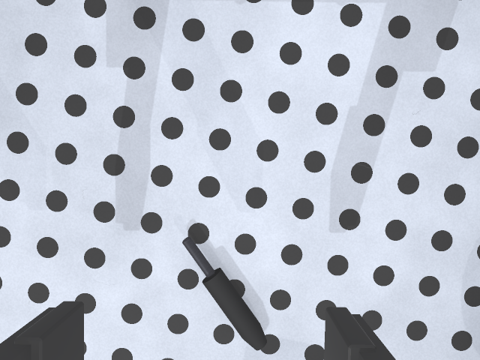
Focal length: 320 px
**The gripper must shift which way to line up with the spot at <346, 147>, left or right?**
Relative to my fingers, the spot at <346, 147> is on my right.

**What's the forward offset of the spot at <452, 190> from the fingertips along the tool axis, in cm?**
The remaining forward travel before the fingers are even with the spot at <452, 190> is 3 cm.

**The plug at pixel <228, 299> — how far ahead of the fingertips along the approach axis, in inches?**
In the gripper's forward direction, the gap from the tips to the plug at pixel <228, 299> measures 1 in.

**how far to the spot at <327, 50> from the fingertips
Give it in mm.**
The distance separating the spot at <327, 50> from the fingertips is 115 mm.

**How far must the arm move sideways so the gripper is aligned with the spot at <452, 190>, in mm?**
Measured sideways from the fingers, the position of the spot at <452, 190> is 98 mm to the right.

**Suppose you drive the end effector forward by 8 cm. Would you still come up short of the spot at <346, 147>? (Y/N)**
N

